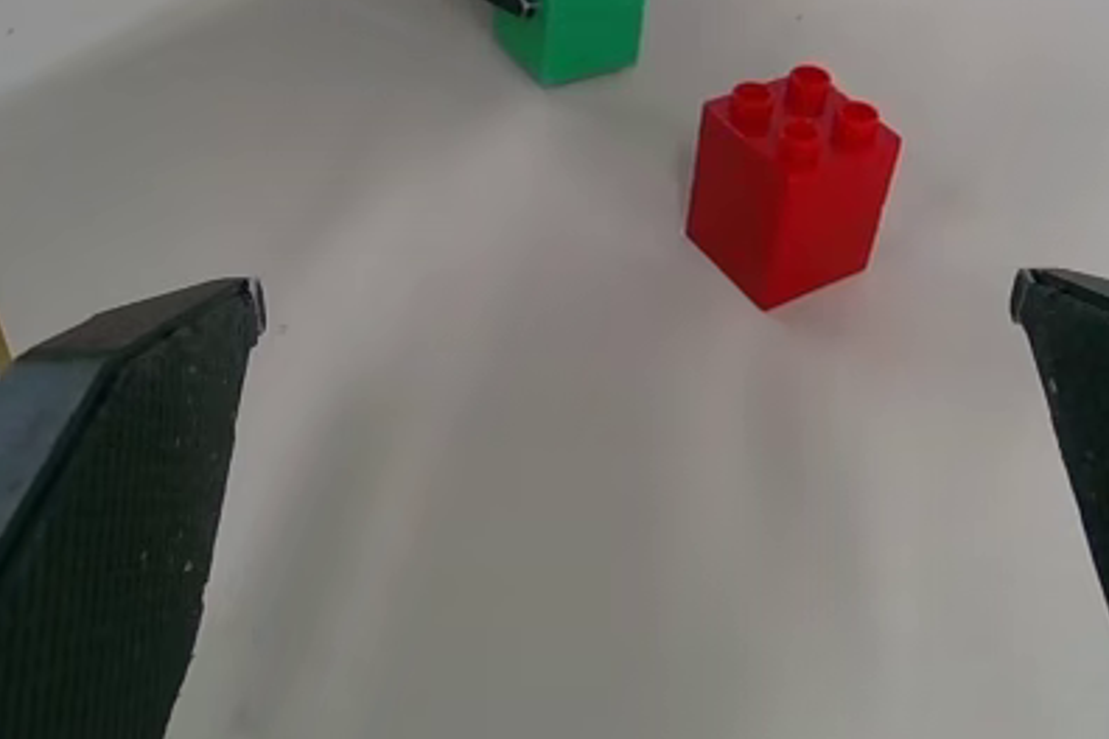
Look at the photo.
I'm wondering whether the red cube is less wide than 3 inches. Answer yes or no. yes
